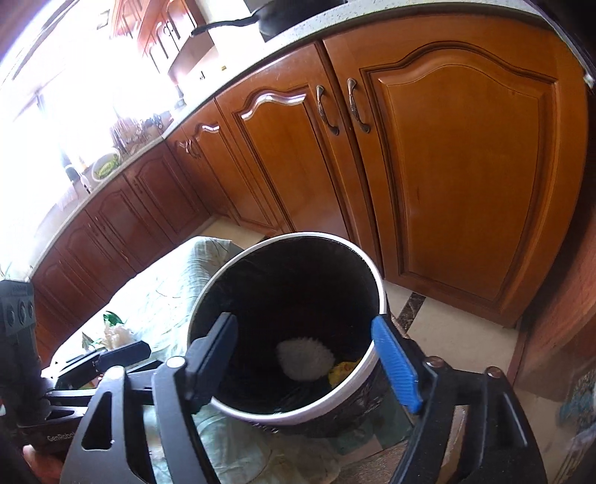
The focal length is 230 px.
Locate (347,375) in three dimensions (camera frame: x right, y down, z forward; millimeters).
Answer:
(63, 169, 289)

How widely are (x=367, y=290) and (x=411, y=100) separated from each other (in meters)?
0.315

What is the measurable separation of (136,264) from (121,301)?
117.8cm

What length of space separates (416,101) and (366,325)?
1.163 feet

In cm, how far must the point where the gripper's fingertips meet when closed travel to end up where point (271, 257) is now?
15.9

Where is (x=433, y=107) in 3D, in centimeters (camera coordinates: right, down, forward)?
(20.7, -23.5, 26.4)

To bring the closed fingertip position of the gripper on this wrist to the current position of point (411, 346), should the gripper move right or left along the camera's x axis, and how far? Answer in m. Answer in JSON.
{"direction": "right", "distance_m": 0.045}

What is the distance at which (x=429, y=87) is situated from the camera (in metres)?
0.241

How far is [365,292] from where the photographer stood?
0.774ft

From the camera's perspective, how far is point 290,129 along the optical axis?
0.507m

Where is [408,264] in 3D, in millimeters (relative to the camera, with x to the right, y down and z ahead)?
(292, 26, 586)

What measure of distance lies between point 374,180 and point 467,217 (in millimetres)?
216

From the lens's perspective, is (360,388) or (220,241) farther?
(220,241)

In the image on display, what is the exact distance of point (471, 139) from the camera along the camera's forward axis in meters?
0.254

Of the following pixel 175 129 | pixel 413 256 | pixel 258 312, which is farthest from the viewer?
pixel 175 129

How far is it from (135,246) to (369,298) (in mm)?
1604

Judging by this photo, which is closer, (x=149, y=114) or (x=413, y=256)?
(x=413, y=256)

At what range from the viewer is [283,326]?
1.034 feet

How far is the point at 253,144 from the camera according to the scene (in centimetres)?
65.5

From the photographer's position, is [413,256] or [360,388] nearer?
[360,388]

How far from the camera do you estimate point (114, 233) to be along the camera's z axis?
1132 mm

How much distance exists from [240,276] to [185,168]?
4.450ft

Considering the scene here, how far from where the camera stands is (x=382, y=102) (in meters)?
0.319

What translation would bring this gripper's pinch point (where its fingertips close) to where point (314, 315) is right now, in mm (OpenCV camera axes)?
(15, 48, 188)

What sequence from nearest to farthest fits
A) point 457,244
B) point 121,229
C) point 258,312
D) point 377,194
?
1. point 258,312
2. point 457,244
3. point 377,194
4. point 121,229

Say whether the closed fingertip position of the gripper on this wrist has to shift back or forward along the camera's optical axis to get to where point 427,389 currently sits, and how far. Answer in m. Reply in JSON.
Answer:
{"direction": "back", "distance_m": 0.067}

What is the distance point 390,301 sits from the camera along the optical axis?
0.687 metres
